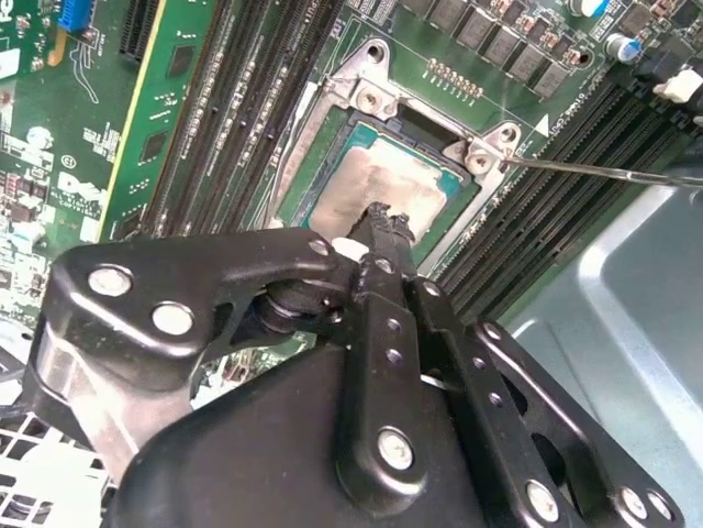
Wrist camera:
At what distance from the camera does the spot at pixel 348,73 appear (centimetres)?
It's 14.4 cm away.

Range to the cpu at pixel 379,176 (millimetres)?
158 mm from the camera.

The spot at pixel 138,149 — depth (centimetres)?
Estimated at 13.4 cm.

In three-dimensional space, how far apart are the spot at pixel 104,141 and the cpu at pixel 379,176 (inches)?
Somewhere around 4.0 in.

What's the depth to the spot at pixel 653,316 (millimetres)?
Somewhere near 154 mm.

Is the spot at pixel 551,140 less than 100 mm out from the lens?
No

